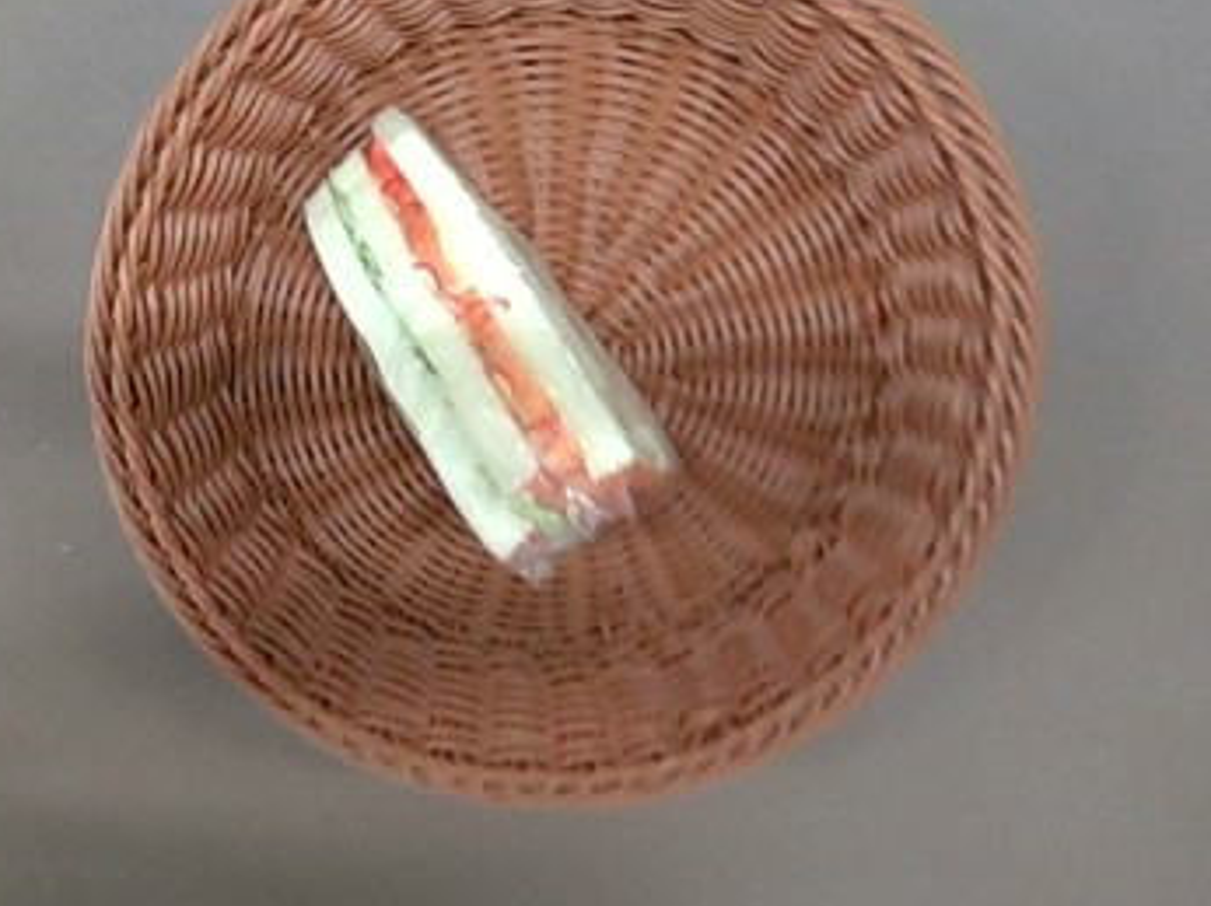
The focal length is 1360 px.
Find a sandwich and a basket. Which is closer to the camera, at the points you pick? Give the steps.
Sandwich: at (481, 348), depth ≈ 37.2 cm
Basket: at (841, 173), depth ≈ 43.9 cm
Depths: 37.2 < 43.9
Closer to the camera: sandwich
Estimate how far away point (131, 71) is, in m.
0.448
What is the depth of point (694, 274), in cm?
44.6
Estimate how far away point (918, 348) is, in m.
0.442
